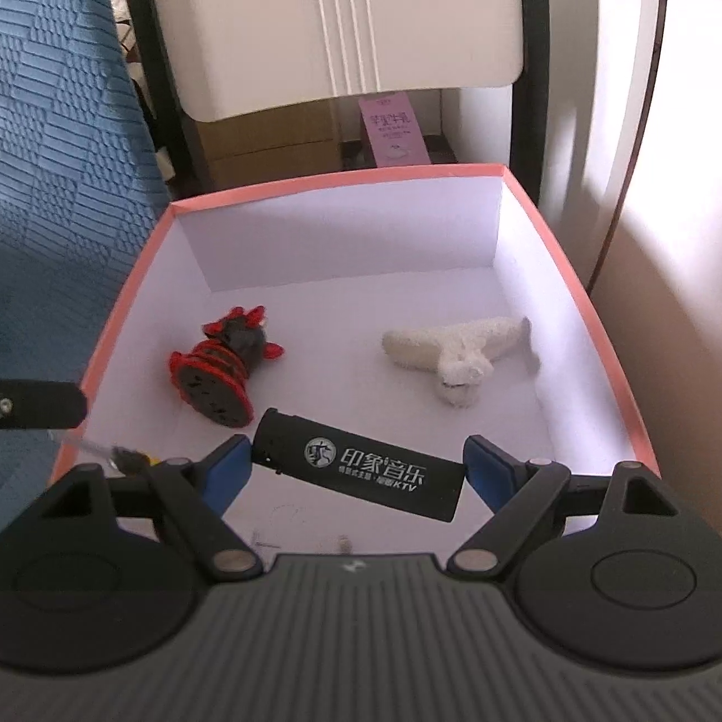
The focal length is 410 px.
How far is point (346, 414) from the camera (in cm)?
30.4
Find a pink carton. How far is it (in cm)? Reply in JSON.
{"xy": [394, 130], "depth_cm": 98.0}
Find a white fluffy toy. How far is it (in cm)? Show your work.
Pixel: (454, 355)
Edges: (453, 324), (463, 406)
Size in pixels = √((463 - 453)² + (406 - 324)²) = 83 px
True size ≈ 6.0 cm
Distance from the camera = focal length · true size / size in pixels = 410 · 6.0 / 83 = 29.6 cm
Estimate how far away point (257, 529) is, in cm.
25.2
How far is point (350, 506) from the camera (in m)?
0.26
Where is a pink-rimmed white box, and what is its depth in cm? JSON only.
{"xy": [611, 355], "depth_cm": 19.1}
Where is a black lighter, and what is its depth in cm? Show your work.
Pixel: (361, 464)
Edges: (348, 495), (365, 437)
Size in pixels = √((365 - 348)² + (495 - 437)²) = 60 px
True size ≈ 2.0 cm
Distance from the camera = focal length · true size / size in pixels = 410 · 2.0 / 60 = 13.7 cm
